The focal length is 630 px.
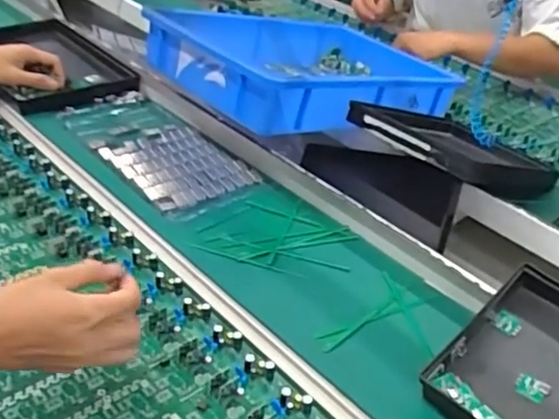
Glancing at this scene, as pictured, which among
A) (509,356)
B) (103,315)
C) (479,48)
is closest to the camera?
(103,315)

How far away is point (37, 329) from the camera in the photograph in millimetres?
480

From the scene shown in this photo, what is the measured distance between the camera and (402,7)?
1.533 m

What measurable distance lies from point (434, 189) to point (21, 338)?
1.750 feet

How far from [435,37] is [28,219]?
0.805m

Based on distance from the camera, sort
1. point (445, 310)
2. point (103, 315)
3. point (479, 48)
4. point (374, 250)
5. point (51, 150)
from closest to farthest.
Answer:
point (103, 315), point (445, 310), point (374, 250), point (51, 150), point (479, 48)

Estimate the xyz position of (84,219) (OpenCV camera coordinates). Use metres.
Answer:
(-0.228, 0.011, 0.751)

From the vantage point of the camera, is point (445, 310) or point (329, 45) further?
point (329, 45)

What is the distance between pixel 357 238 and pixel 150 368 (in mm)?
294

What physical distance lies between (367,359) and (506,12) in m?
0.949

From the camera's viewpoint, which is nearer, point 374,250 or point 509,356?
point 509,356

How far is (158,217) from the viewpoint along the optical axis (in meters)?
0.762

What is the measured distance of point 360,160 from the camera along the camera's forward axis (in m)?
0.866

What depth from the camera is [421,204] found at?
82.8 centimetres

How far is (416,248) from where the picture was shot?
2.295ft

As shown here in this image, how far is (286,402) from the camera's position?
0.550m

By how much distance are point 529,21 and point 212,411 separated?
0.973 metres

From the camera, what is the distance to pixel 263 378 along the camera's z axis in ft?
1.874

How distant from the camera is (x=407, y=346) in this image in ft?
2.011

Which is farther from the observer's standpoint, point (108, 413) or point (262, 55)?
point (262, 55)

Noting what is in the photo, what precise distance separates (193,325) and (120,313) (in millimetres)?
115

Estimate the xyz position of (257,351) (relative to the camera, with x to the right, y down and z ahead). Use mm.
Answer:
(-20, 133, 594)

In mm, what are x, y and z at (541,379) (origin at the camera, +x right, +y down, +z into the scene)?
(234, 152, 556)
